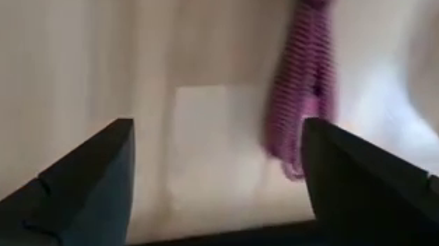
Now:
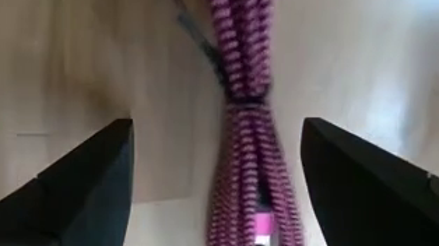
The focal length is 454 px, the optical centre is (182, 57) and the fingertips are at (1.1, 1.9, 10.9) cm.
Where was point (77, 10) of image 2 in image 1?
out of view
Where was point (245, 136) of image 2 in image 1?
[308, 34]
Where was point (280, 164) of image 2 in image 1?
[331, 61]
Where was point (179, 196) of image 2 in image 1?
[248, 82]
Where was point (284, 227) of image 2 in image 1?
[324, 108]
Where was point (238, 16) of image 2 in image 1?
out of view
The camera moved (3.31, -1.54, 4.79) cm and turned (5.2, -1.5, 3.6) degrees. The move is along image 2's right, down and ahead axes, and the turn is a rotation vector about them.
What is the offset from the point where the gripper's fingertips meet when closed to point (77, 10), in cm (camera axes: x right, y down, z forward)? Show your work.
In image 1: out of view, so can't triangulate
Depth by eye ~ 9.6 cm
Right of the camera = (x - centre x) * depth / focal length = (77 - 182) * 9.6 / 454 = -2.2 cm
Down from the camera = (y - centre y) * depth / focal length = (10 - 57) * 9.6 / 454 = -1.0 cm
From the fingertips = (right, down, depth) - fingertips = (-2.2, -1.0, 9.6) - (1.1, 1.9, 10.9) = (-3.3, -2.9, -1.3) cm
Is that point where the fingertips would close? no
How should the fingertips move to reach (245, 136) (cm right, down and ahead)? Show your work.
In image 1: (308, 34)
Lens distortion: small
Corrected for the turn = (308, 34) rotated by (-5.2, 1.5, -3.6) degrees = (320, 67)
Shift in x = 320 - 245 = 75 px
Pixels from centre = 320 - 182 = 138 px
Depth = (focal length * move right - pixels from centre * move ahead) / shift = (454 * 3.31 - 138 * 4.79) / 75 = (1502.74 - 661.02) / 75 = 841.72 / 75 = 11.2 cm
Right of the camera = (x - centre x) * depth / focal length = (245 - 182) * 11.2 / 454 = 1.6 cm
Down from the camera = (y - centre y) * depth / focal length = (136 - 57) * 11.2 / 454 = 1.9 cm
From the fingertips = (right, down, depth) - fingertips = (1.6, 1.9, 11.2) - (1.1, 1.9, 10.9) = (0.5, 0.0, 0.3) cm
Is that point where the fingertips would close? yes
